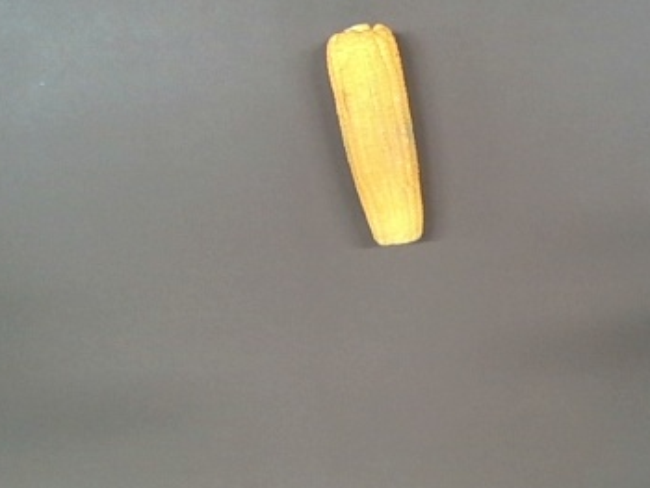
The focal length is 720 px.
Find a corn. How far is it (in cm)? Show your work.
Pixel: (364, 67)
Opposite edges: (357, 27), (397, 244)
Apparent span = sqrt((397 - 357)**2 + (244 - 27)**2) = 221 px
Physical span ~ 15.3 cm
Distance from the camera = focal length * physical span / apparent span = 720 * 15.3 / 221 = 49.8 cm
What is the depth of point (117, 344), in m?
0.579
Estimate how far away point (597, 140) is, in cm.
53.5
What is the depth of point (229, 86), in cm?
53.0
